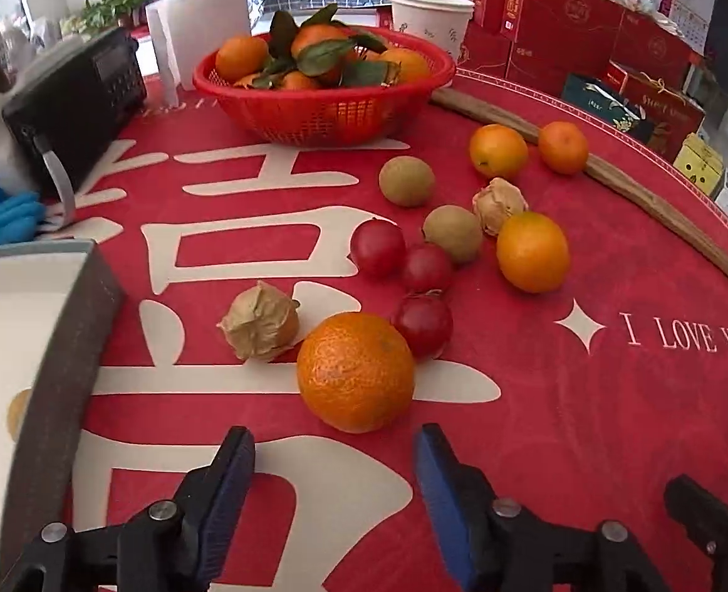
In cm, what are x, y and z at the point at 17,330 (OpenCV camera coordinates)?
(-17.0, 1.1, 13.3)

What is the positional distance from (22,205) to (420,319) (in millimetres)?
241

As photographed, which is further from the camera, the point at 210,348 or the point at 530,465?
the point at 210,348

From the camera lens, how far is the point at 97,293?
0.409 ft

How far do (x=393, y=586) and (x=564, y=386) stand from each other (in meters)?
0.097

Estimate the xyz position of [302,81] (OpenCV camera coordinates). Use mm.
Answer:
(-31, -118, 186)

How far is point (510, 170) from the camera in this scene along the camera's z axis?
0.195m

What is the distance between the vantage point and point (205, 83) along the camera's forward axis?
18.1cm

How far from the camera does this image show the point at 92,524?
0.092m

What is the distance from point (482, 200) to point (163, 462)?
6.77 inches

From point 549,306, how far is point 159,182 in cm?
22.3

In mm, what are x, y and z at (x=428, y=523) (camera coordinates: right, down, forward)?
(21, 70, 104)

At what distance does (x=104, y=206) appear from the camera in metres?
0.192

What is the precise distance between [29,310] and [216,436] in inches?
5.03

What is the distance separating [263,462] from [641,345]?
174 mm

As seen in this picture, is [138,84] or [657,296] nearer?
[657,296]

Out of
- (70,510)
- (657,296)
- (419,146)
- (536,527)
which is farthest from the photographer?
(419,146)

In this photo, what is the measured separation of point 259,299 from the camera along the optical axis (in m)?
0.121

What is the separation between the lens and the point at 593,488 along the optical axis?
0.361ft

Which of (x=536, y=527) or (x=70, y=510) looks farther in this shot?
(x=70, y=510)

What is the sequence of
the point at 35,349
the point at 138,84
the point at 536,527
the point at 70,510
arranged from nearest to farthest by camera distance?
the point at 536,527, the point at 70,510, the point at 35,349, the point at 138,84

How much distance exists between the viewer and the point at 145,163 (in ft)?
0.716

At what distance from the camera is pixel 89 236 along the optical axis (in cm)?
17.6
